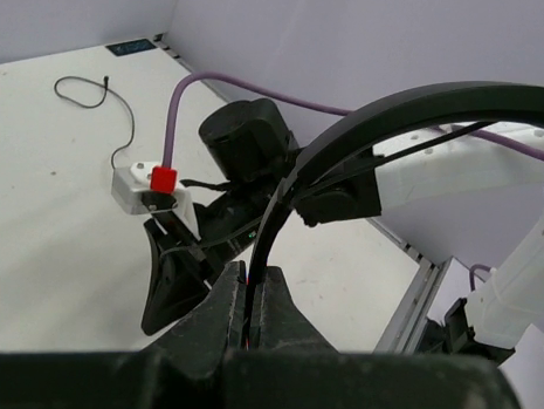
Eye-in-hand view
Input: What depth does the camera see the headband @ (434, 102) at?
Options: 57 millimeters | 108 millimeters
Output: 108 millimeters
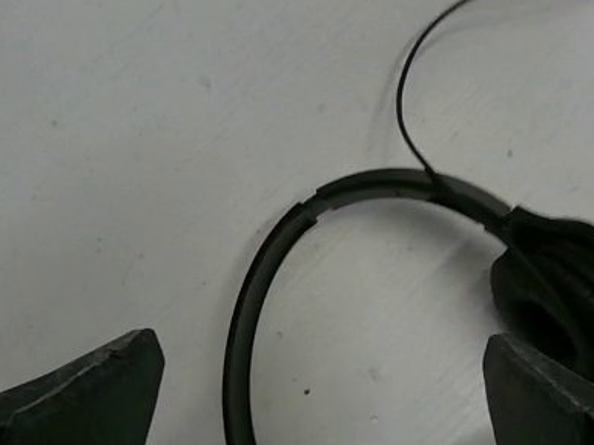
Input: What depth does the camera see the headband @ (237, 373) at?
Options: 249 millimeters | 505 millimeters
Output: 249 millimeters
